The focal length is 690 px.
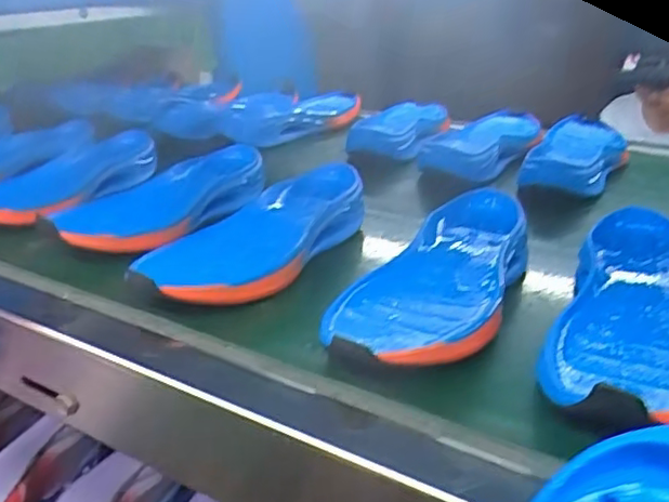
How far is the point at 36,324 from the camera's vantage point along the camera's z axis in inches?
18.90

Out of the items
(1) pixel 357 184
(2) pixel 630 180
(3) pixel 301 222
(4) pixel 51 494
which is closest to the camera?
(3) pixel 301 222

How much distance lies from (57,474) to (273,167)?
474 millimetres

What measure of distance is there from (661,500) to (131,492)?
2.356ft

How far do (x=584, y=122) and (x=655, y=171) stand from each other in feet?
0.40

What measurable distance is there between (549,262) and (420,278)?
151 mm

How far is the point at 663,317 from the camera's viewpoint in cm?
43.4

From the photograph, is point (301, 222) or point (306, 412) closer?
point (306, 412)

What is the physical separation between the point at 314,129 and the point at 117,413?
0.56 meters

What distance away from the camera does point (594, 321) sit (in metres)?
0.43

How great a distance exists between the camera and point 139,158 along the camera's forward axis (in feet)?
2.48

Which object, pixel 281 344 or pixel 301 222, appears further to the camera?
pixel 301 222

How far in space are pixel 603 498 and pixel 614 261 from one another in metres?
0.29

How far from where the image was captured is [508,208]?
0.57 meters

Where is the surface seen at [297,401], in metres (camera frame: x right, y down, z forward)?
(-0.021, 0.085, 0.391)

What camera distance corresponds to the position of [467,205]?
1.847 ft

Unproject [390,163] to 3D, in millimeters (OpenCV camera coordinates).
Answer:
(64, -100, 793)

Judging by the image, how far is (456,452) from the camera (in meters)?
0.35

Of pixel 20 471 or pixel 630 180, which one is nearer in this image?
pixel 630 180

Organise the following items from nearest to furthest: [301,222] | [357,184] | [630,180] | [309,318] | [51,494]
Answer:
1. [309,318]
2. [301,222]
3. [357,184]
4. [630,180]
5. [51,494]

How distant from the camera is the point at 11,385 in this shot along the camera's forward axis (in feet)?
1.72

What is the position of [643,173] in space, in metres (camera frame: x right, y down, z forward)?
(0.340, -0.085, 0.761)

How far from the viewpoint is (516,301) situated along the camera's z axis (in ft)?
1.73
